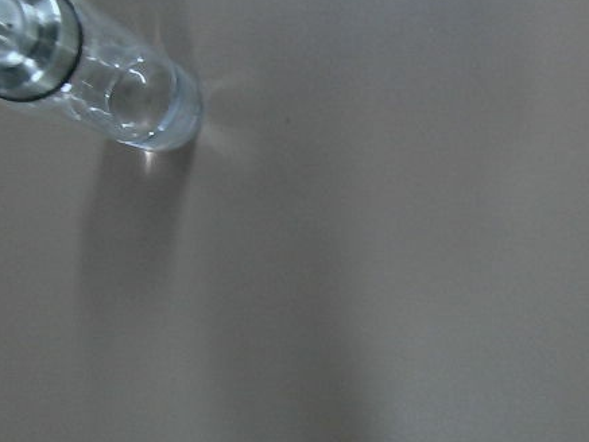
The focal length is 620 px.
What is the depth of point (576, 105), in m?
0.40
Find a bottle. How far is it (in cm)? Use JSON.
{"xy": [26, 39], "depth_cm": 25.2}
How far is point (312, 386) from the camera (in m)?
0.41
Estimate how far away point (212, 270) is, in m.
0.41
